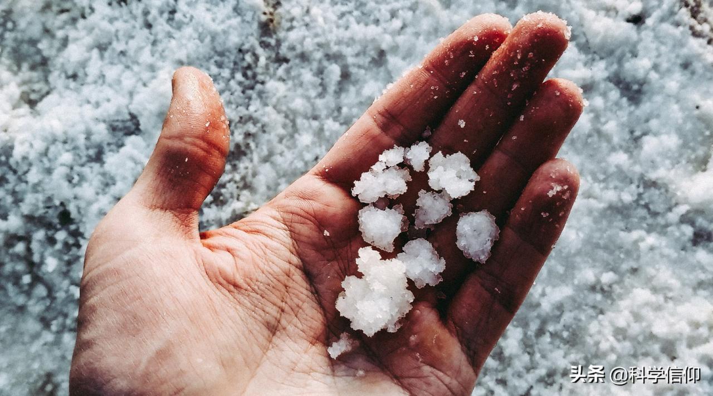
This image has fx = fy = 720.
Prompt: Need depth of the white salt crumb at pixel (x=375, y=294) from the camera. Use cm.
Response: 23.7 centimetres.

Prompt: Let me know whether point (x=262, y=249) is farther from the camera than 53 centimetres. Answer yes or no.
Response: No.

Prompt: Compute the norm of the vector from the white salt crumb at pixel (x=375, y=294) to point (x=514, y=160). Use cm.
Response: 6.4 centimetres.

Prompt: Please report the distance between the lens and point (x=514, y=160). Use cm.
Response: 23.8 centimetres.

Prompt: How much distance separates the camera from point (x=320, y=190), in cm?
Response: 24.6 centimetres.

